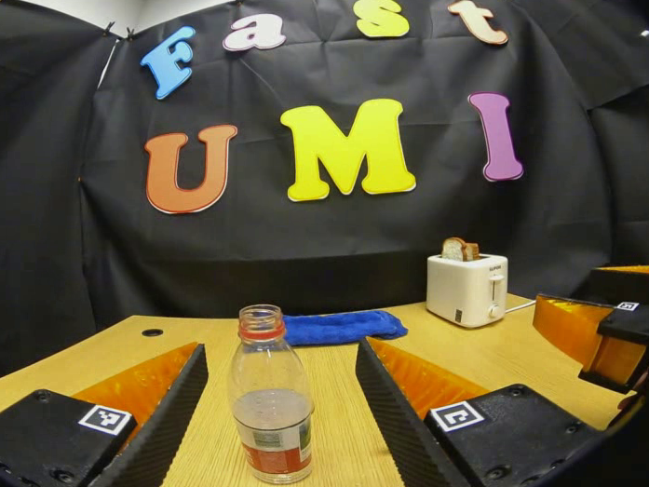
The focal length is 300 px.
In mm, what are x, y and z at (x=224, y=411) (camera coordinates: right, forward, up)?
(-119, 313, -249)

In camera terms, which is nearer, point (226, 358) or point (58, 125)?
point (226, 358)

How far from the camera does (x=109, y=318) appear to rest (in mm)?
714

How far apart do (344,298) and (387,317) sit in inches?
6.20

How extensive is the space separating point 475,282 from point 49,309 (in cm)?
105.8

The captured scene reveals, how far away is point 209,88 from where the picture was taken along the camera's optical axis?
2.382 feet

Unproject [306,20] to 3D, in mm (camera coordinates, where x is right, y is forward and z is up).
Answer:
(-28, 721, 835)

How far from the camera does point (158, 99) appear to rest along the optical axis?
73.3 centimetres

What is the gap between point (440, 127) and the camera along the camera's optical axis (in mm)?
721

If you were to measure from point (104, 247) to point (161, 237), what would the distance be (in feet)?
0.77

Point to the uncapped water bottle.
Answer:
(270,409)

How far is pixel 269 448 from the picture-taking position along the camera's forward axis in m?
0.17

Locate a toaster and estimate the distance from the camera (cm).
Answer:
(466,288), 52.5 cm

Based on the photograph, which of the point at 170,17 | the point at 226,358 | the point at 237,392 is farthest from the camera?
the point at 170,17

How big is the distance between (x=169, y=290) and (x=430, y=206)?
28.59 inches

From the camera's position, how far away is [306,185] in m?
0.70

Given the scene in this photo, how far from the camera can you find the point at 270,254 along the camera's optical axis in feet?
2.30

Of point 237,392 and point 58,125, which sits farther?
point 58,125

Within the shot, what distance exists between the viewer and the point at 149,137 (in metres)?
0.72
